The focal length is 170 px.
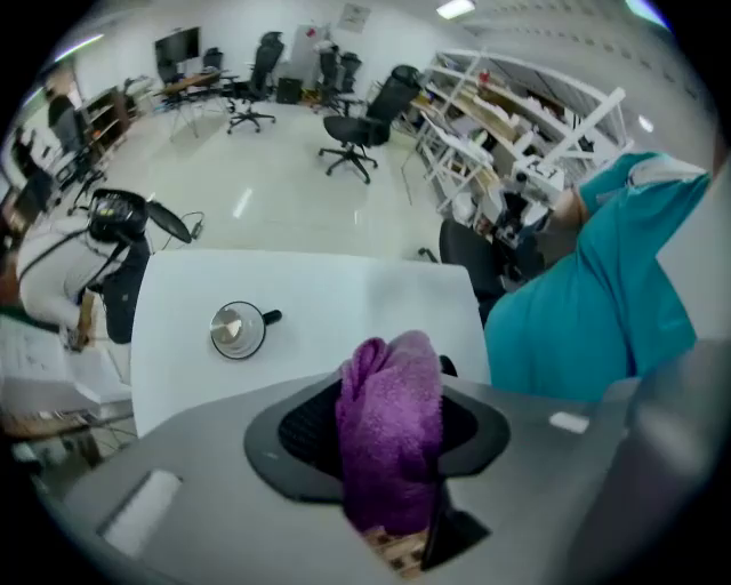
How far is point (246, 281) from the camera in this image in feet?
0.890

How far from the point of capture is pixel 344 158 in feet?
4.717

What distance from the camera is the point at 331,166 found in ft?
4.641

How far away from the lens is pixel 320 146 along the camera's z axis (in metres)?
1.600

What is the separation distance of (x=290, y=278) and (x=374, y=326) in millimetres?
180

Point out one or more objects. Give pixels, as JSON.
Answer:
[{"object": "purple cloth", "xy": [394, 378]}]

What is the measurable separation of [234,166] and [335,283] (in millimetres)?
1873

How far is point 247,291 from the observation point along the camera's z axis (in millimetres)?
266

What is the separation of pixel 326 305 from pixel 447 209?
195.0 cm

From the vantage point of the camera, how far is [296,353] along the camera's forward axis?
0.863ft

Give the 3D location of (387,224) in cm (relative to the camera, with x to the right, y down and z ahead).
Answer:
(16.2, -55.4, 143.7)

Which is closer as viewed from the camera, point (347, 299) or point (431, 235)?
point (347, 299)

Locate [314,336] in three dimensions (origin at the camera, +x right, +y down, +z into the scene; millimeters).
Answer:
(-92, 82, 282)

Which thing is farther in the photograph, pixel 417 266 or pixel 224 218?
pixel 224 218

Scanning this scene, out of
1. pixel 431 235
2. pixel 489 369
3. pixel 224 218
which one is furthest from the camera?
pixel 431 235

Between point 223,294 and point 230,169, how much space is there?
5.823ft

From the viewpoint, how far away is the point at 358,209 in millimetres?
1402

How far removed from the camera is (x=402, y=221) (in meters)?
1.508
